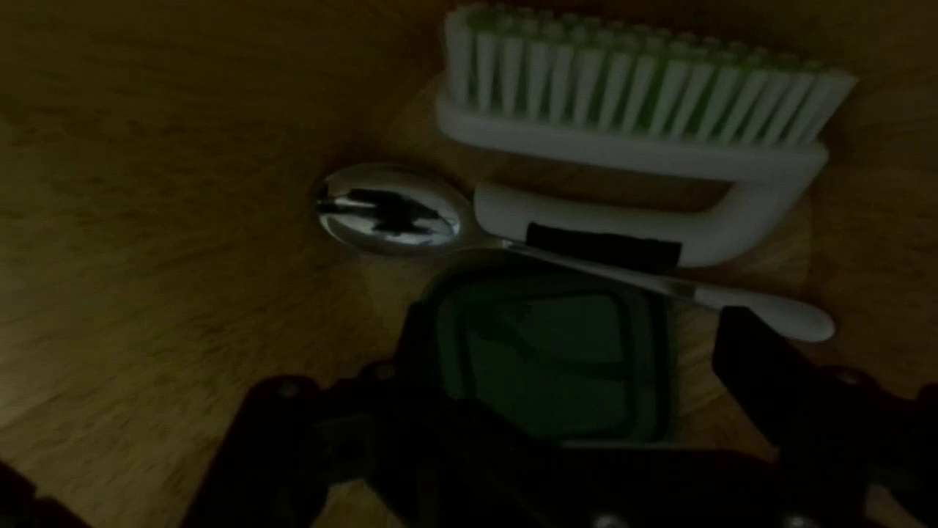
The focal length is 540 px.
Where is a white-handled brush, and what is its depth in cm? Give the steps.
Location: (574, 89)
Edge pixels: (437, 109), (819, 171)
Size in pixels = sqrt((819 - 437)^2 + (171 - 109)^2) = 387 px
True size: about 10.6 cm
Depth = focal length * true size / size in pixels = 540 * 10.6 / 387 = 14.8 cm
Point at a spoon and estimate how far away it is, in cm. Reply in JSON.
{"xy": [392, 211], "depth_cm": 18.0}
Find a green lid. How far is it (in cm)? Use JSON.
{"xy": [552, 347], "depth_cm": 19.4}
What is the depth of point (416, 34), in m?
0.159
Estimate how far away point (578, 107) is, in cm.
14.2
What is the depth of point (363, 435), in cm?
11.4
